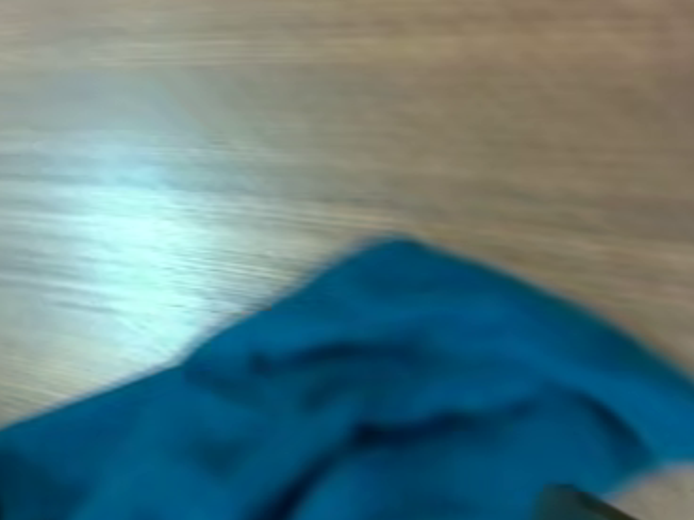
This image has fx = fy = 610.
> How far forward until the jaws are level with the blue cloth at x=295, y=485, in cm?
8.3 cm
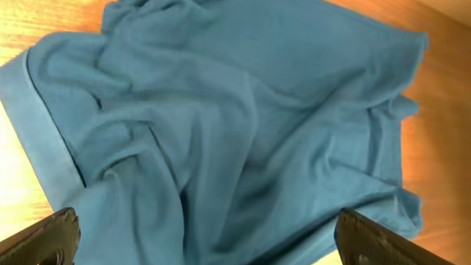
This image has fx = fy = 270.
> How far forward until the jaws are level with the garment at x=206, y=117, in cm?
19.8 cm
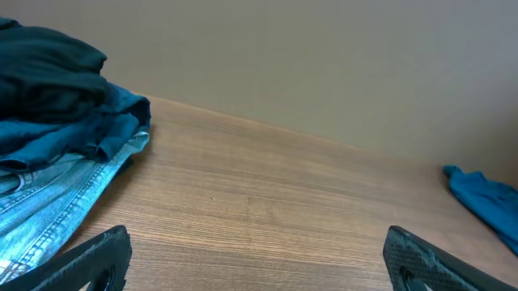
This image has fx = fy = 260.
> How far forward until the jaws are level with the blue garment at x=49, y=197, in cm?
13.3 cm
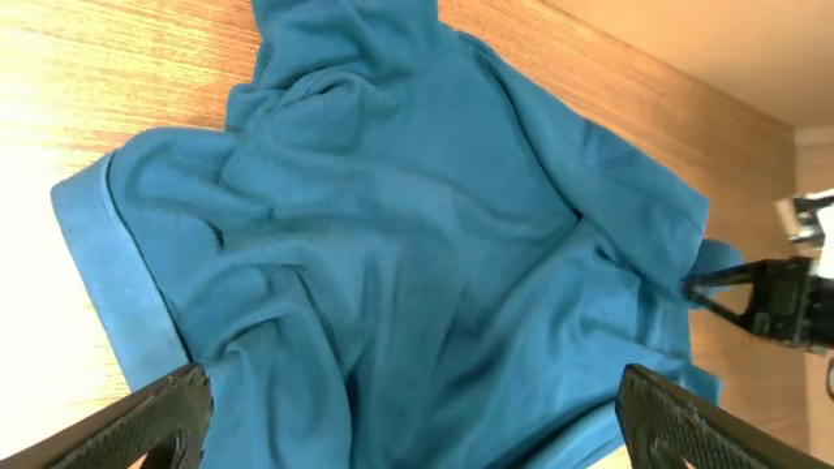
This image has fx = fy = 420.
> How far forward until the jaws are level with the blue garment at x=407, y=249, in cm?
20.9 cm
